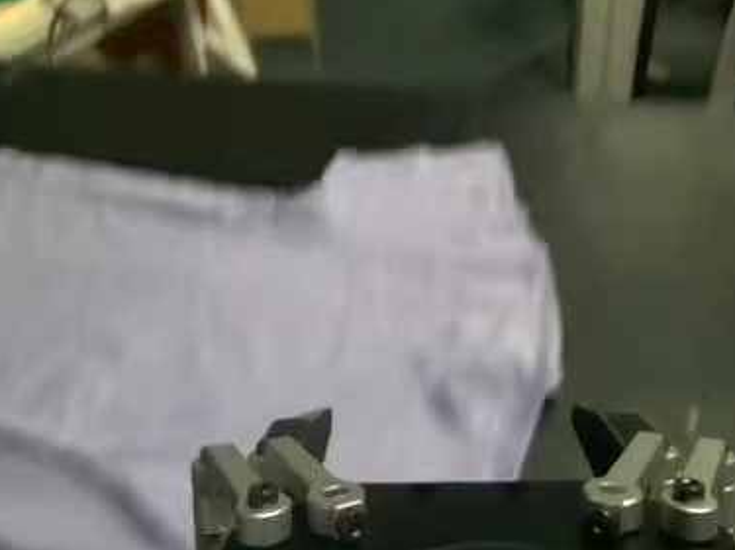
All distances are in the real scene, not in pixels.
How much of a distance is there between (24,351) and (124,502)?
0.513ft

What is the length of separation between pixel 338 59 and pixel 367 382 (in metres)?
2.884

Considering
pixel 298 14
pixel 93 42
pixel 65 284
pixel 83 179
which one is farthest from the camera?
pixel 298 14

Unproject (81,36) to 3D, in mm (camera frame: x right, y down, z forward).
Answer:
(-464, -390, 1088)

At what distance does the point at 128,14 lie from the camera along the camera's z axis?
3.901 feet

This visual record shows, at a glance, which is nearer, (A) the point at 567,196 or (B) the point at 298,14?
(A) the point at 567,196

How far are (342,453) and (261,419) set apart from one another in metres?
0.057

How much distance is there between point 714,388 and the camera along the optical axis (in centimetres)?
38.6

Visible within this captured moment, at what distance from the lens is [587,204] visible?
0.558m

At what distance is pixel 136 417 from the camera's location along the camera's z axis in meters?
0.401

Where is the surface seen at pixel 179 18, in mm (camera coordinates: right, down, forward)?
(-383, -527, 1354)

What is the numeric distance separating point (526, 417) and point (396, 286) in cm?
14.9

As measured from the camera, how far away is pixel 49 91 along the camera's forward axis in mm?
850

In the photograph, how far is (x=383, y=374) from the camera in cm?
41.7

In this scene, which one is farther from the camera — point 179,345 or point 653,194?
point 653,194

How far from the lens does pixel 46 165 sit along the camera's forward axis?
0.679 m

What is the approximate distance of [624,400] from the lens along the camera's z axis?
0.385 meters

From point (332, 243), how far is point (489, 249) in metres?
0.129

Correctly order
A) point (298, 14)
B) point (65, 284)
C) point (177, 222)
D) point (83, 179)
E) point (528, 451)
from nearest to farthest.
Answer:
point (528, 451), point (65, 284), point (177, 222), point (83, 179), point (298, 14)

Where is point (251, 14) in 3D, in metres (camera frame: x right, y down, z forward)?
(-0.447, -1.020, 2.558)

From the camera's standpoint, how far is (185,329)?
1.532ft

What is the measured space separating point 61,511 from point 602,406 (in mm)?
310

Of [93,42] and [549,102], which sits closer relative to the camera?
[549,102]
